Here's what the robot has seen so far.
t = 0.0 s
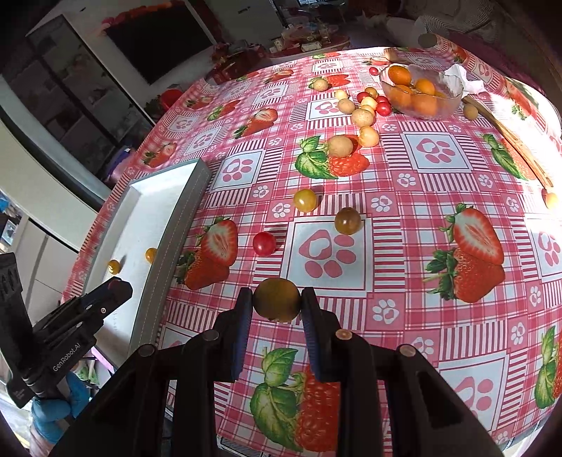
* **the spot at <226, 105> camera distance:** 45.0cm
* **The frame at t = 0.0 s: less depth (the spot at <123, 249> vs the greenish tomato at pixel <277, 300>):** the greenish tomato at pixel <277, 300>
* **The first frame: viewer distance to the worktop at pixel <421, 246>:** 14.4cm
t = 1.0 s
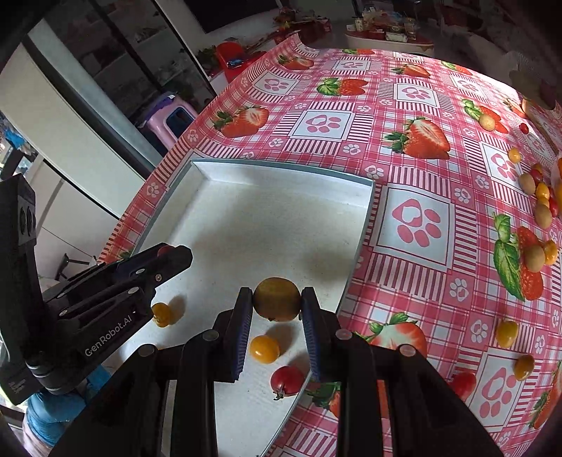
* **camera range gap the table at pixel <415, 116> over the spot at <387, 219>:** 3.9cm
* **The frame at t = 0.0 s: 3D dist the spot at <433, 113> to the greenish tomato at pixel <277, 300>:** 27.5cm
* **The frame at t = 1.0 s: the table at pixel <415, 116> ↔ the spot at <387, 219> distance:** 17.3cm
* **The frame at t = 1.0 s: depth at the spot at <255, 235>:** 19.7cm
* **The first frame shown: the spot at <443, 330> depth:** 10.8cm
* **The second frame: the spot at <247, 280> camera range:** 17.9cm
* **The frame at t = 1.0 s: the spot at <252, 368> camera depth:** 14.4cm
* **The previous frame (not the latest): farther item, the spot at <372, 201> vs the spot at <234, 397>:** the spot at <372, 201>
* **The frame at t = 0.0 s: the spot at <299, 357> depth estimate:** 14.2cm
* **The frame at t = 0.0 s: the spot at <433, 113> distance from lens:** 17.5cm
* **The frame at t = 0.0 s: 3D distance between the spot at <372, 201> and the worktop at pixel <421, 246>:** 6.1cm
